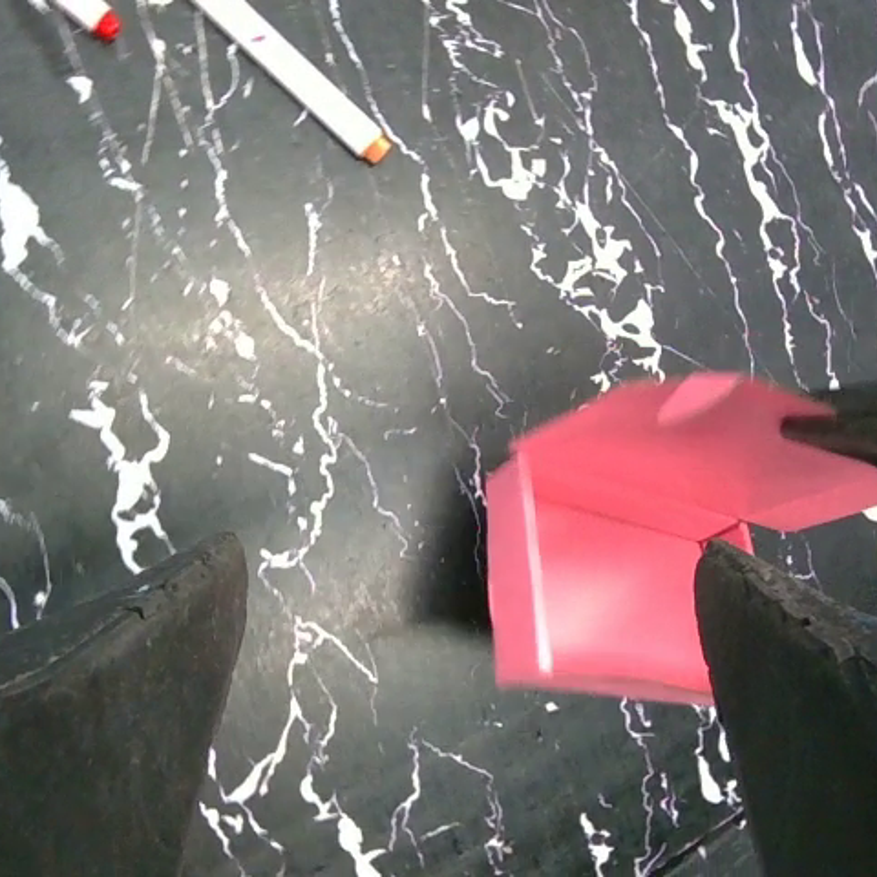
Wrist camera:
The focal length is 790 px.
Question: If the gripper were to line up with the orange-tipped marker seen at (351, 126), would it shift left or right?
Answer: left

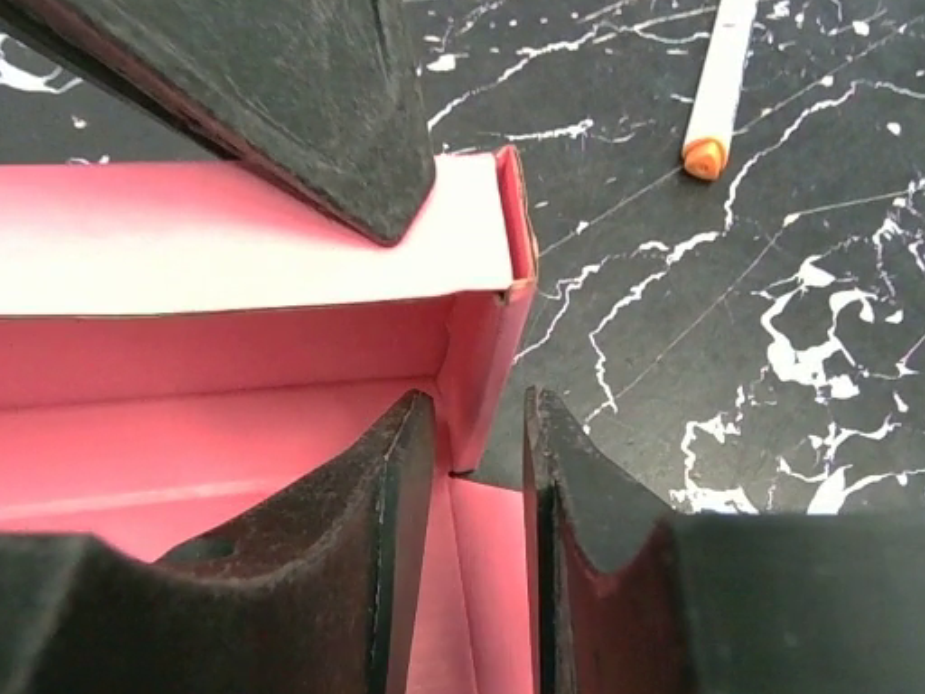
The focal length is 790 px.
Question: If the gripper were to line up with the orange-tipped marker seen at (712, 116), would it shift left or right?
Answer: right

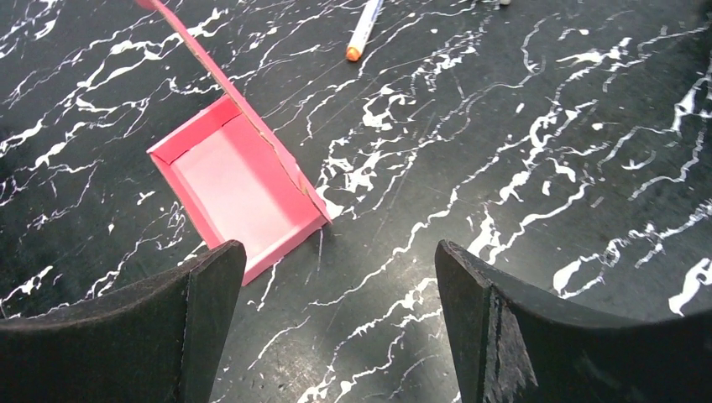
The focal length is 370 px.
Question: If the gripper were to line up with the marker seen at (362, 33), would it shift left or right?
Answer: right

